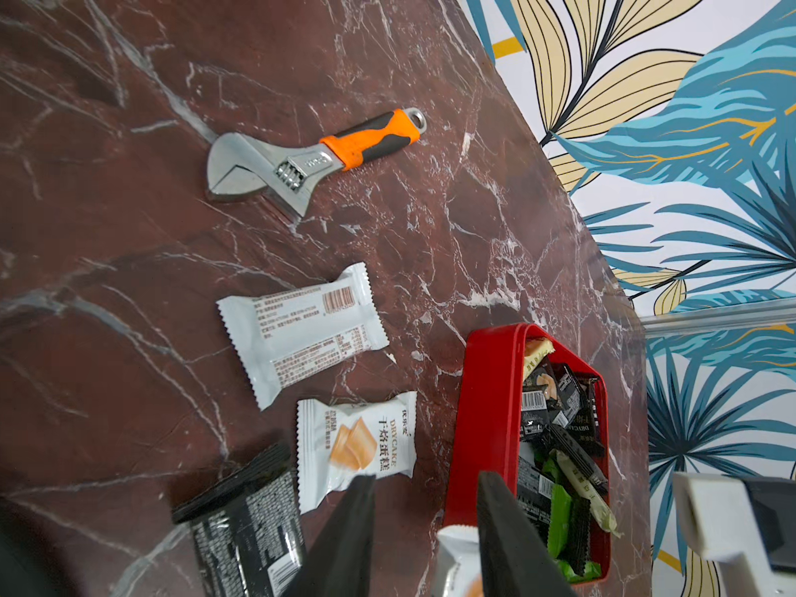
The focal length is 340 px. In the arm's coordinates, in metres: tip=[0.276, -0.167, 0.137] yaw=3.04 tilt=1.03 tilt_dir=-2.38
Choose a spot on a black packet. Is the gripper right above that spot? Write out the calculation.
Black packet: pixel (242, 517)
Going straight down, the gripper lands at: (251, 439)
Error right in the image: about -0.007 m
Error up in the image: about -0.030 m
Image right, in the arm's axes = (cos(yaw), sin(yaw)) = (cos(3.04), sin(3.04)) = (-0.995, 0.101)
Image up, in the arm's axes = (-sin(yaw), cos(yaw)) = (-0.101, -0.995)
Move = error right * image right + error up * image up = -0.007 * (-0.995, 0.101) + (-0.030) * (-0.101, -0.995) = (0.010, 0.029) m
Goal = tip + move = (0.276, -0.167) + (0.010, 0.029) = (0.286, -0.138) m
Distance to move = sqrt(0.010^2 + 0.029^2) = 0.031 m
Lined up (within 0.02 m)? 0.031 >= 0.02, so no
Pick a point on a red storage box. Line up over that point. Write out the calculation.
Red storage box: pixel (490, 396)
Going straight down, the gripper lands at: (251, 439)
Error right in the image: about 0.165 m
Error up in the image: about 0.017 m
Image right, in the arm's axes = (cos(yaw), sin(yaw)) = (cos(3.04), sin(3.04)) = (-0.995, 0.101)
Image up, in the arm's axes = (-sin(yaw), cos(yaw)) = (-0.101, -0.995)
Move = error right * image right + error up * image up = 0.165 * (-0.995, 0.101) + 0.017 * (-0.101, -0.995) = (-0.166, 0.000) m
Goal = tip + move = (0.276, -0.167) + (-0.166, 0.000) = (0.110, -0.167) m
Distance to move = sqrt((-0.166)^2 + 0.000^2) = 0.166 m
Already lined up (within 0.02 m)? 0.166 >= 0.02, so no
